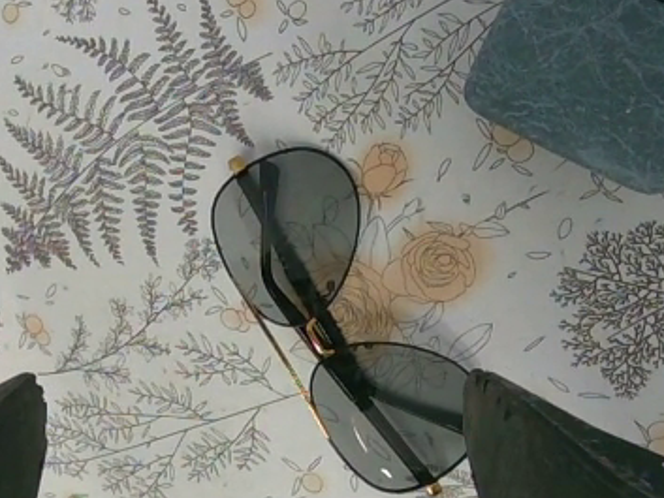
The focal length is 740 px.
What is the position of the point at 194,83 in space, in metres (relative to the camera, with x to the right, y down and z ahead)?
(-0.054, -0.064, 0.287)

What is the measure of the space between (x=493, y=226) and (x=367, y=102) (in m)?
0.062

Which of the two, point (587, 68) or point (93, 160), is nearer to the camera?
point (587, 68)

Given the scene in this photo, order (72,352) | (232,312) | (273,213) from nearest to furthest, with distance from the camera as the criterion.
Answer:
1. (273,213)
2. (232,312)
3. (72,352)

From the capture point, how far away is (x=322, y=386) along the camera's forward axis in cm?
29.5

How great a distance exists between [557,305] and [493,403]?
0.138 m

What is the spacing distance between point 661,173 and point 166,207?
18.2 cm

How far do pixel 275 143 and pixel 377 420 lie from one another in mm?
112

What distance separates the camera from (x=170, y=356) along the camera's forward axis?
1.035 ft

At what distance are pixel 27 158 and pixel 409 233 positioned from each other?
17.3 centimetres

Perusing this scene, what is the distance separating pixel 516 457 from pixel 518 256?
14.9 centimetres

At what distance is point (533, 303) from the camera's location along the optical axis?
0.264 m

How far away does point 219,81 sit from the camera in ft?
0.930

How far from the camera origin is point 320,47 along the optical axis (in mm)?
269

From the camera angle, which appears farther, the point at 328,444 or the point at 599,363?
the point at 328,444

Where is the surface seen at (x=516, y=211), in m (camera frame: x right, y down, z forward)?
(0.062, -0.012, 0.260)

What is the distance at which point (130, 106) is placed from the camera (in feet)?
0.975

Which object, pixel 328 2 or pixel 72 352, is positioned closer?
pixel 328 2

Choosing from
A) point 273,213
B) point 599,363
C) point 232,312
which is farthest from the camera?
point 232,312

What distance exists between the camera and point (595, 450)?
0.101 m

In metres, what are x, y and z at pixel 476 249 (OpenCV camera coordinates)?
(0.050, 0.000, 0.266)

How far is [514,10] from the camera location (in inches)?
8.50

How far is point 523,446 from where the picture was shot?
0.118m
